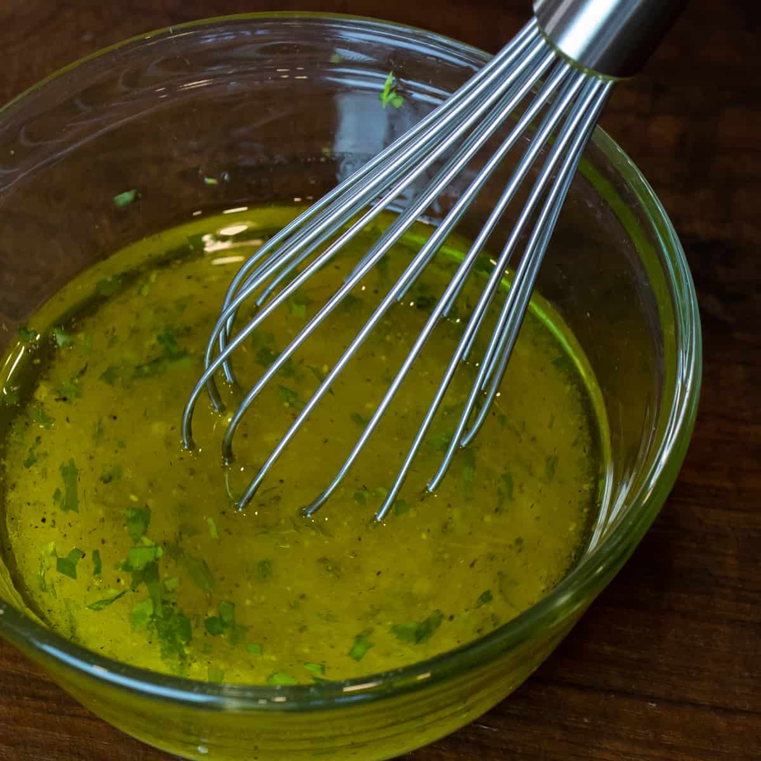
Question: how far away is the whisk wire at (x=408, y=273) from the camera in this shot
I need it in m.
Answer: 0.346

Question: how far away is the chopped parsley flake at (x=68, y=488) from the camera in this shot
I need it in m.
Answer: 0.399

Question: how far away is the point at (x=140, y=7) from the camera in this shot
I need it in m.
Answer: 0.508

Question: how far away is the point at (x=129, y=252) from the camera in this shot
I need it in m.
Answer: 0.452

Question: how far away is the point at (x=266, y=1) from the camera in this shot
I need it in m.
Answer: 0.515

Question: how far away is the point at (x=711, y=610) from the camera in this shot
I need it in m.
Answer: 0.399

